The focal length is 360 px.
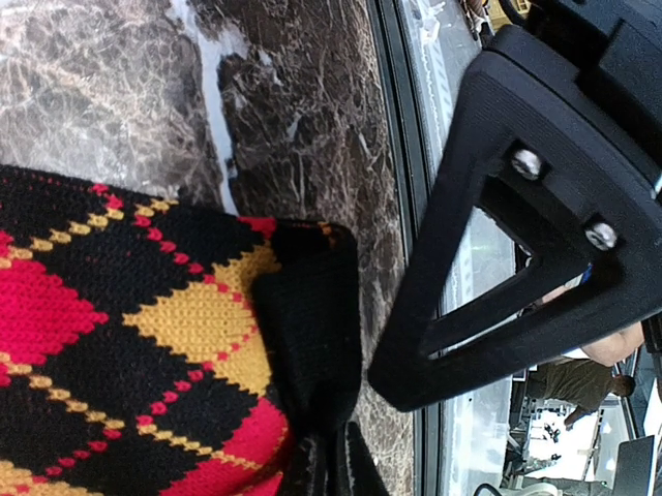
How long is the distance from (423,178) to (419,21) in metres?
0.130

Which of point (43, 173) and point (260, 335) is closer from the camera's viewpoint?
point (43, 173)

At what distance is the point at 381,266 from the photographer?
140mm

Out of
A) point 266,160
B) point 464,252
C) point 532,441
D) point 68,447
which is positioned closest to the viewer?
point 68,447

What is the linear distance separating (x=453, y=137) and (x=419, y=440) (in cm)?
17.3

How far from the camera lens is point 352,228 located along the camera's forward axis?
0.123 meters

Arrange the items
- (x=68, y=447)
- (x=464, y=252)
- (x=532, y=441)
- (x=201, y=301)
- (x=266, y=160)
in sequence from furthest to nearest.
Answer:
(x=532, y=441) > (x=464, y=252) > (x=266, y=160) > (x=201, y=301) > (x=68, y=447)

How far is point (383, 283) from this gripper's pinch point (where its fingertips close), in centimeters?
6.7

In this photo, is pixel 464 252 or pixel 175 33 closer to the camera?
pixel 175 33

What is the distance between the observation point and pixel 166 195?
0.215 feet

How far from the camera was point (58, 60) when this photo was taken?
4.5 cm

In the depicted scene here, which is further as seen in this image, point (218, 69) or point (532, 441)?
point (532, 441)

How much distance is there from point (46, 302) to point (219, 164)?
4.8 cm

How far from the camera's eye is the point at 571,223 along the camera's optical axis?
6.5 cm

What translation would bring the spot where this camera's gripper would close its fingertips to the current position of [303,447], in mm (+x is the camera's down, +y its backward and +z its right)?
(-6, 15, -7)

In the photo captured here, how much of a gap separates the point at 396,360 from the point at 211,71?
8.3cm

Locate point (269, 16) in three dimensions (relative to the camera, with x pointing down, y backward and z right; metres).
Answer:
(-0.071, -0.091, -0.016)

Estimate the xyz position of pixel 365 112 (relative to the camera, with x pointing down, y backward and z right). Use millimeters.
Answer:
(-56, -137, 18)

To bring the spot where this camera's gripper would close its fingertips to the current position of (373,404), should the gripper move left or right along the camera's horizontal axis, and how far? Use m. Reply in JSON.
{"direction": "right", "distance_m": 0.018}

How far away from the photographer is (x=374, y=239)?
13.6cm

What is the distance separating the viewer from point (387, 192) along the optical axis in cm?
14.8

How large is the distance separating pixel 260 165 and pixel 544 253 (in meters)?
0.096

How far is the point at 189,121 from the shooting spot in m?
0.070

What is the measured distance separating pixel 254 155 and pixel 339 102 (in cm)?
5.1

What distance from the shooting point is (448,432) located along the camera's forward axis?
21.9 centimetres

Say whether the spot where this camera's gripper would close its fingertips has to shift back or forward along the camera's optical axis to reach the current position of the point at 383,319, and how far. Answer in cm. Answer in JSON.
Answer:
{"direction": "forward", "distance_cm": 4.8}

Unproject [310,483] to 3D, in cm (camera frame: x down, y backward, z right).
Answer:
(5.0, -6.5, -0.2)
